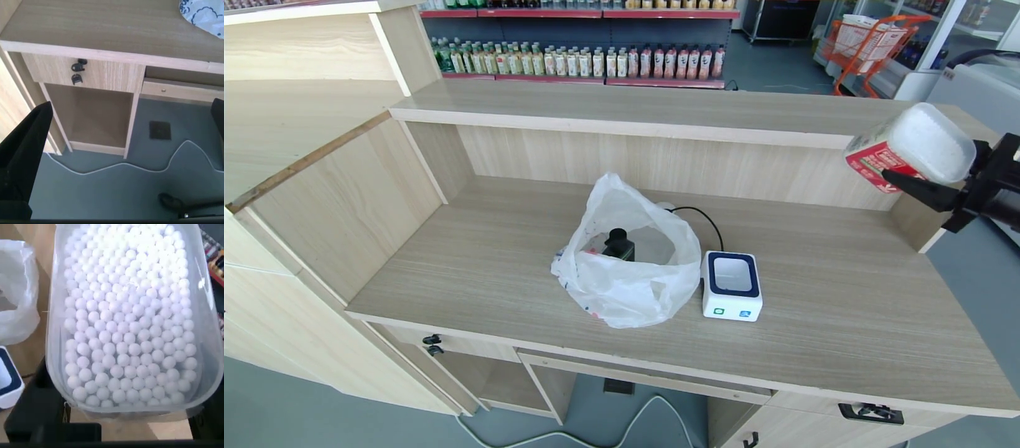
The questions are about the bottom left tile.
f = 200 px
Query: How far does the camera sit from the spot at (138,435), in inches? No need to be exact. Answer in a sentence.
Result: The spot at (138,435) is at a depth of 18 inches.
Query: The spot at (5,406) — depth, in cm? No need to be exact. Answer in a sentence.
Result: The depth of the spot at (5,406) is 32 centimeters.
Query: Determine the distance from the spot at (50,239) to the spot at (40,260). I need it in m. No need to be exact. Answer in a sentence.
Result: A straight line from the spot at (50,239) to the spot at (40,260) would be 0.09 meters long.
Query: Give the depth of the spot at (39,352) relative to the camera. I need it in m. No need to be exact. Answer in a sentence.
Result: Seen from the camera, the spot at (39,352) lies at a depth of 0.47 meters.
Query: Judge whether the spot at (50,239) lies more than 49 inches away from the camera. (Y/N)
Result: N
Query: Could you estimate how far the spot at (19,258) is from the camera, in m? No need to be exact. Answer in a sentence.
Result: The camera sees the spot at (19,258) at a depth of 0.46 meters.
